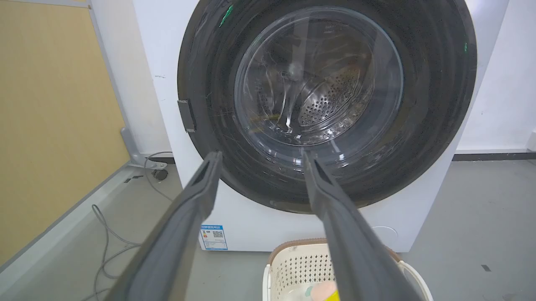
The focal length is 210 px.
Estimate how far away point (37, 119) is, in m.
0.62
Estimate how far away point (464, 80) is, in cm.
29.8
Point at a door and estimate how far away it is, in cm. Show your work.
Pixel: (427, 105)
Opposite edges: (179, 106), (468, 106)
Size in pixels = 468 - 179 = 289 px
Actual size ≈ 48.4 cm
Distance from the camera = focal length · actual size / size in pixels = 210 · 48.4 / 289 = 35.2 cm
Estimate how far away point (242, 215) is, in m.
0.53
